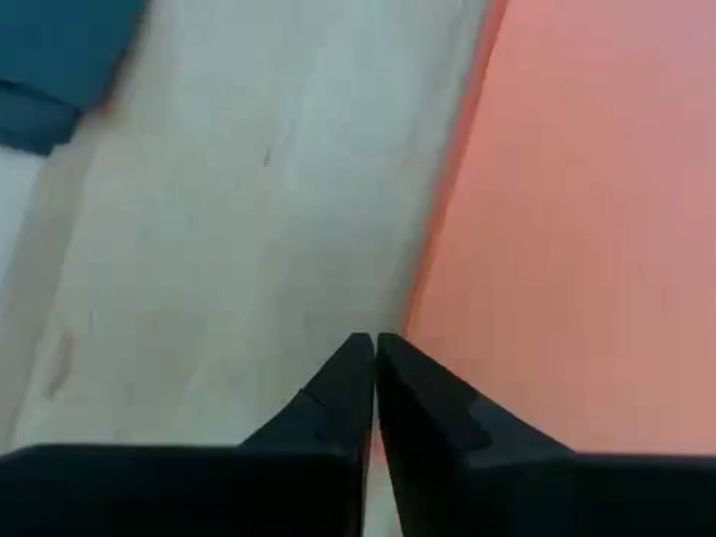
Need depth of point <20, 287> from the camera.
11.4 centimeters
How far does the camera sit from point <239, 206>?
11.9 centimeters
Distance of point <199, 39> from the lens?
11.8 centimeters
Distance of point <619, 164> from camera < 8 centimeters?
No
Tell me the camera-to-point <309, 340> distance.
12.0 centimeters
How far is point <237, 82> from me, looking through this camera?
11.9 centimeters
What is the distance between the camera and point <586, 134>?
12.5 centimeters
